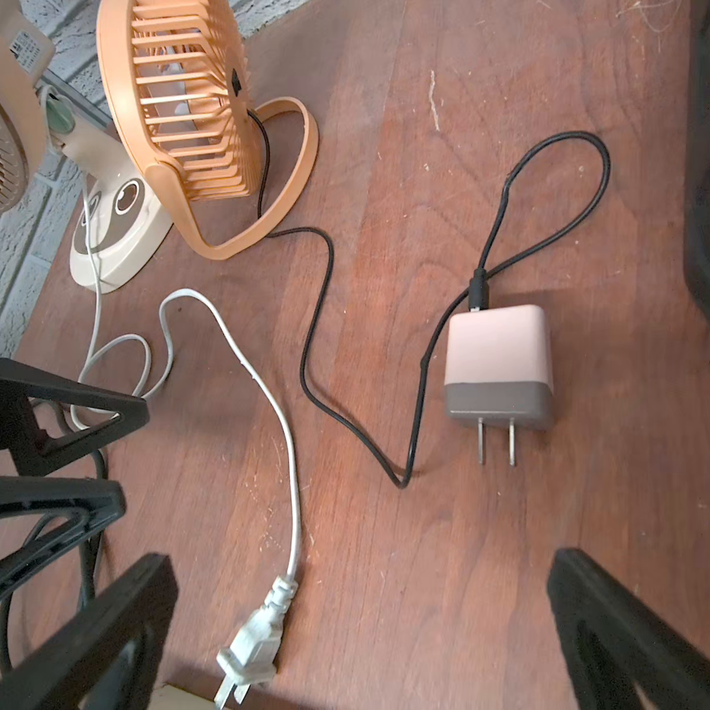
The white plug at 248,651 would end up on which side, left or right, if the picture were turned through 360°?
[A] right
[B] left
[B] left
If a cloth were dragged sideways across the view toward the right, which would be the final one it met, the pink adapter at 498,362 or the white plug at 248,651?
[A] the pink adapter
[B] the white plug
[A] the pink adapter
